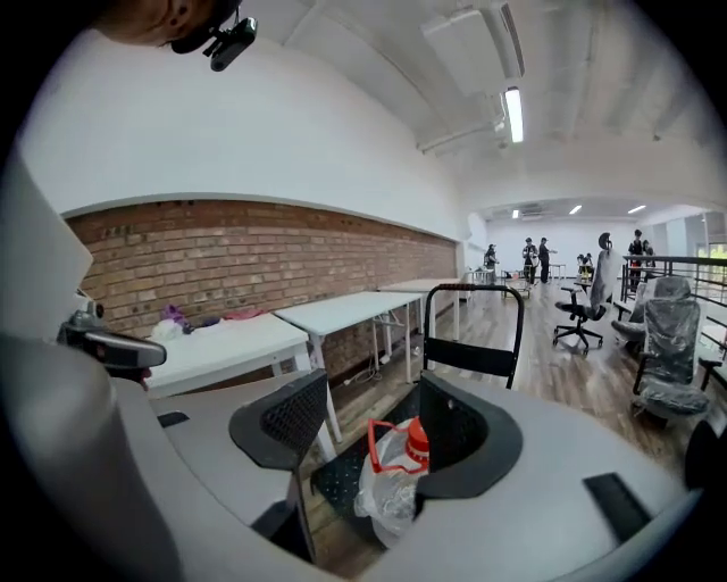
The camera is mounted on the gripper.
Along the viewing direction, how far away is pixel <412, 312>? 2.25 m
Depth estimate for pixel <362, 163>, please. 1.33 m
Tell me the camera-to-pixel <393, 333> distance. 1.91 m
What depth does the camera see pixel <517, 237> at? 3.63 m
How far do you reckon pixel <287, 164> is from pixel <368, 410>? 1.72 m
